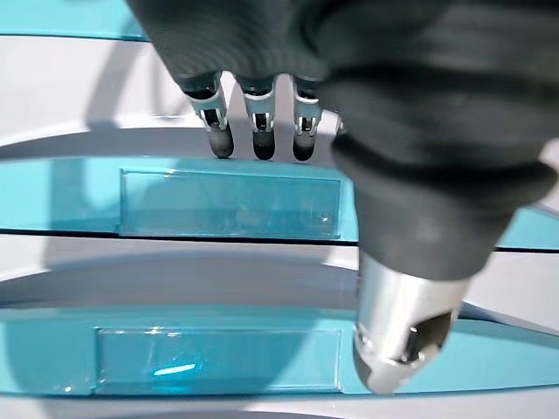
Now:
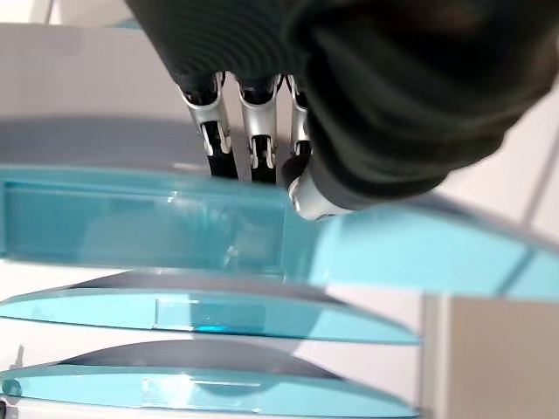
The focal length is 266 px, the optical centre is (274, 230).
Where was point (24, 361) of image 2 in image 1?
out of view
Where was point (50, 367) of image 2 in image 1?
out of view
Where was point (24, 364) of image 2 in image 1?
out of view
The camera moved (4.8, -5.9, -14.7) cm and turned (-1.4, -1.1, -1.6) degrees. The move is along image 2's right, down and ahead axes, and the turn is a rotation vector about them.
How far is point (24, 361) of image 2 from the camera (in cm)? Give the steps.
In image 1: out of view, so can't triangulate
Estimated depth: about 20.8 cm
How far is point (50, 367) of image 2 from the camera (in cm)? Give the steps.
In image 1: out of view, so can't triangulate
Estimated depth: about 20.6 cm
